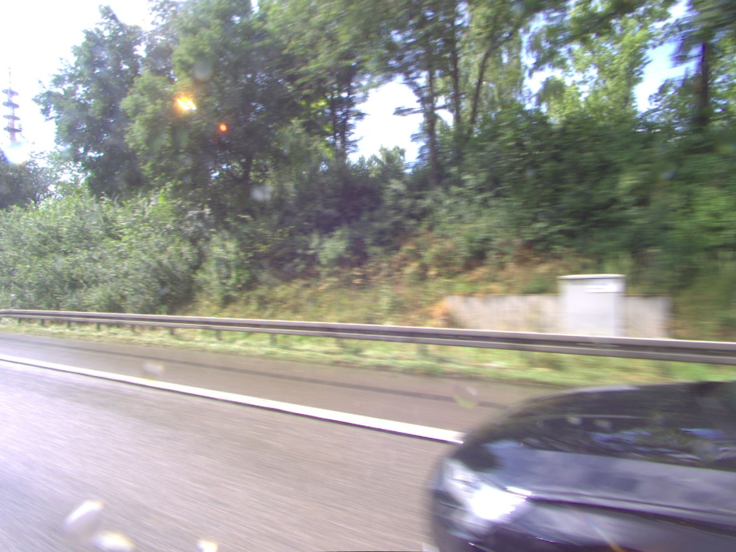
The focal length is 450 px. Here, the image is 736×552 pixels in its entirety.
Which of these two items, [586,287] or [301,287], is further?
[301,287]

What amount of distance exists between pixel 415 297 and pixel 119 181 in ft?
74.7

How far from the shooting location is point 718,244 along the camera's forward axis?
9.46 metres

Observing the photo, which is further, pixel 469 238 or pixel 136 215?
pixel 136 215

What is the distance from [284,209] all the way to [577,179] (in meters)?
11.3

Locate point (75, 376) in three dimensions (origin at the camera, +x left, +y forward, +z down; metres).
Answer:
(5.01, 7.75, 1.67)

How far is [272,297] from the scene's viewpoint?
15434mm

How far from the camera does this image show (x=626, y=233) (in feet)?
35.5

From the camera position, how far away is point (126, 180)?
27455 millimetres

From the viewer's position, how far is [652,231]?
10598 millimetres

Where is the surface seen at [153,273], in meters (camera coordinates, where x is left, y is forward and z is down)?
(8.47, 17.91, -0.11)

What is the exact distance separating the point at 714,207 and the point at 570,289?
13.5ft

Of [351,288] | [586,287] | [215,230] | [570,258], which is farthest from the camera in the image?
[215,230]

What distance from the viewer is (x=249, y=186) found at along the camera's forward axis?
68.5ft

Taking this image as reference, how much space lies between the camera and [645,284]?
32.5 feet

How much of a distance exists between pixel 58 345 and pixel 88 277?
10.0 m

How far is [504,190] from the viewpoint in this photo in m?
14.6

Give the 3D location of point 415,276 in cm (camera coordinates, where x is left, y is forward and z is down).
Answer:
(-146, 1395, 1)

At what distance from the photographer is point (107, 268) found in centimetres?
1959

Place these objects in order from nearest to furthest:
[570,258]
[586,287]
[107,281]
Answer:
1. [586,287]
2. [570,258]
3. [107,281]

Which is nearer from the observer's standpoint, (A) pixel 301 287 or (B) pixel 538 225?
(B) pixel 538 225

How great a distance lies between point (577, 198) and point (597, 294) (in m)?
4.31

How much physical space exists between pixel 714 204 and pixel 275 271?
12.9 meters
